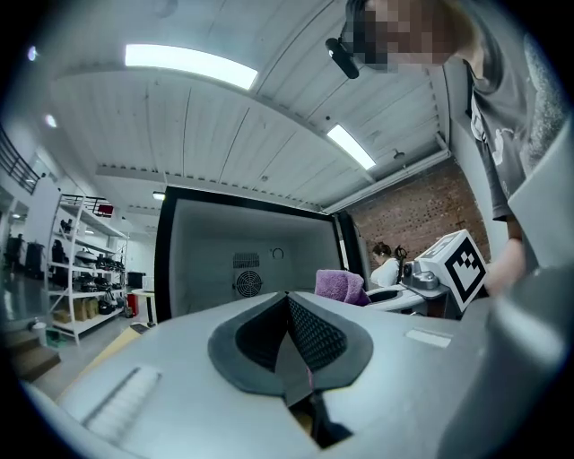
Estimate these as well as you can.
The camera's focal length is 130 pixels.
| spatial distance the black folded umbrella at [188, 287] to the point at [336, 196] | not in the image |
